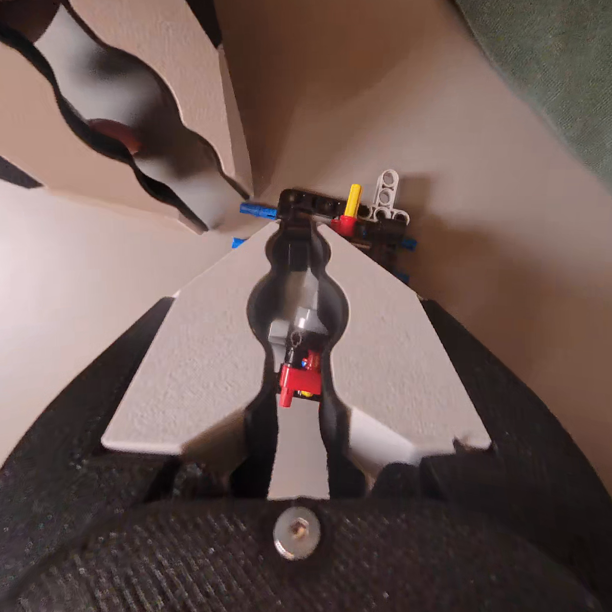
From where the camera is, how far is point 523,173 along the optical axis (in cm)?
18.1

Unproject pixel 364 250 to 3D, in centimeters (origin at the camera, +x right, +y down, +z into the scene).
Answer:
(2.4, -2.4, 15.9)

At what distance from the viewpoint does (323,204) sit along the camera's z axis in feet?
0.56

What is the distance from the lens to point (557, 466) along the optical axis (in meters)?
0.07

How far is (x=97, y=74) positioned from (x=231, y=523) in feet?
0.62

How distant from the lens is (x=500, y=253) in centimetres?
18.6

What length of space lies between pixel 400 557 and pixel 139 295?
0.16m

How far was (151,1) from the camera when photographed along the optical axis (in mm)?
94

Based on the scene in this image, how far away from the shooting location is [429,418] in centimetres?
7.2

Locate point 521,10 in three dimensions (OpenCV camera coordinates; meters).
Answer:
(0.087, -0.120, 0.147)

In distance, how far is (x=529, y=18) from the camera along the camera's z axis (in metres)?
0.15

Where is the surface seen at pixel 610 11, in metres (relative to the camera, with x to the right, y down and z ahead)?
(0.101, -0.099, 0.122)

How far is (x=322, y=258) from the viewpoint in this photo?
0.378 feet

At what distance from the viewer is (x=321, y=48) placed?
0.17m

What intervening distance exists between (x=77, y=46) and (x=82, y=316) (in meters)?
0.12
